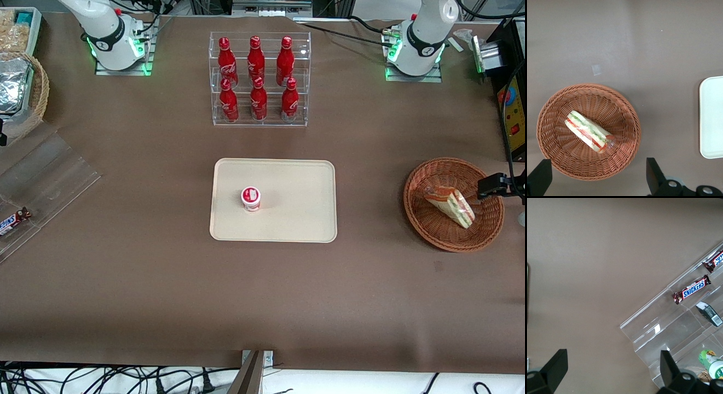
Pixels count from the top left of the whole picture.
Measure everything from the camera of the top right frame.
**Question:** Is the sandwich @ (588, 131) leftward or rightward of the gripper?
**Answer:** left

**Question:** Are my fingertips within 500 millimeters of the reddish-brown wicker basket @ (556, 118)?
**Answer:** yes

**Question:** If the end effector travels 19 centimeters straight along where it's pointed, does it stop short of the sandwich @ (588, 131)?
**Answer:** yes

